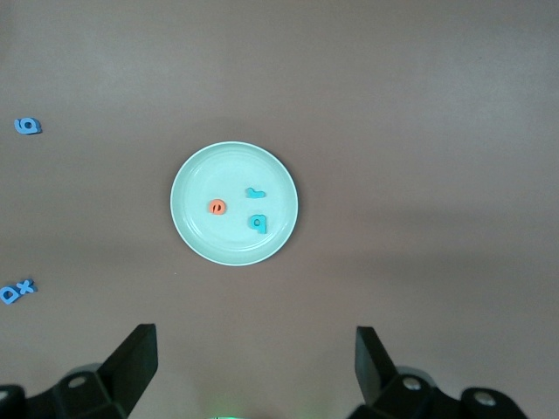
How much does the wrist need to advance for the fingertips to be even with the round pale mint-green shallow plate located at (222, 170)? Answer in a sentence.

For the fingertips to be even with the round pale mint-green shallow plate located at (222, 170), the arm must advance 38.3 centimeters.

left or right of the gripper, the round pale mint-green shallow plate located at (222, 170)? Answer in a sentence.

With the gripper as reference, the round pale mint-green shallow plate located at (222, 170) sits to the left.

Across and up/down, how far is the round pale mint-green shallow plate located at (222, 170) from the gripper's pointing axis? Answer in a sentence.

To center the round pale mint-green shallow plate located at (222, 170) on the tool axis, the gripper moves 7.9 centimeters to the left and 8.0 centimeters up.

